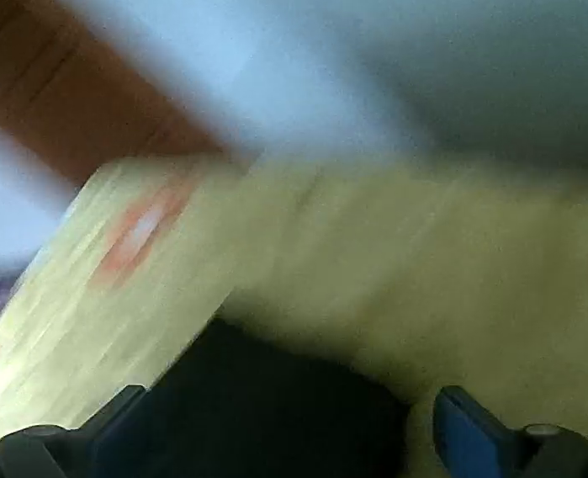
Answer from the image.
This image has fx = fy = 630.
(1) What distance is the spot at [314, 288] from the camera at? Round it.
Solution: About 10 inches
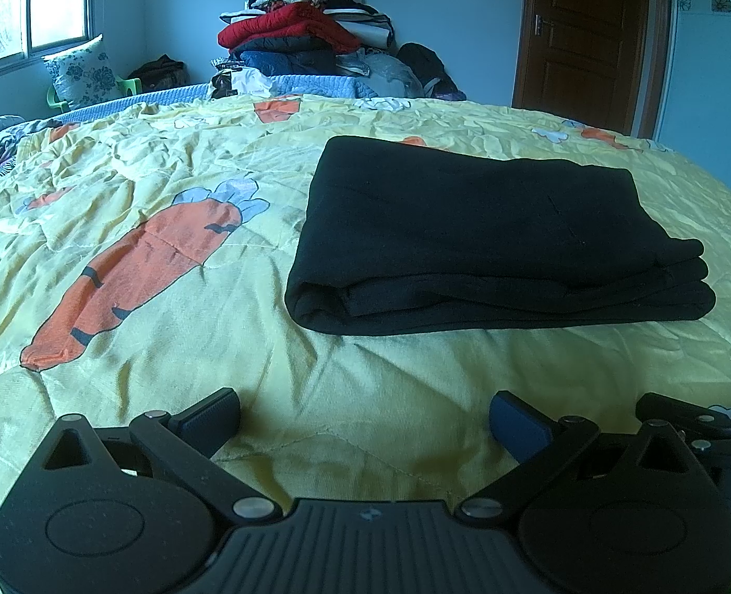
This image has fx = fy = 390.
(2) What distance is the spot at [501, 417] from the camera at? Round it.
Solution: About 5 inches
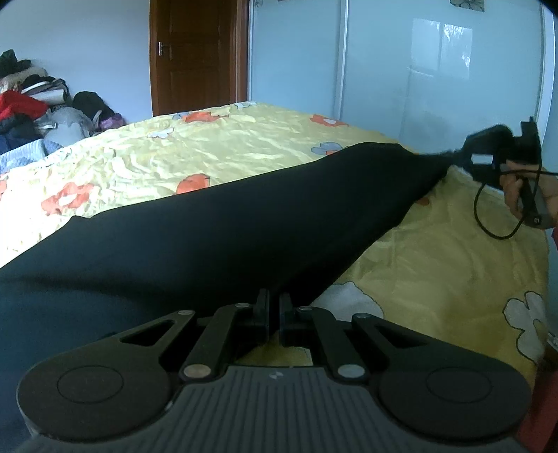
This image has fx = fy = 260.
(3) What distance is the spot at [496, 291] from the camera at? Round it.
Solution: About 7 inches
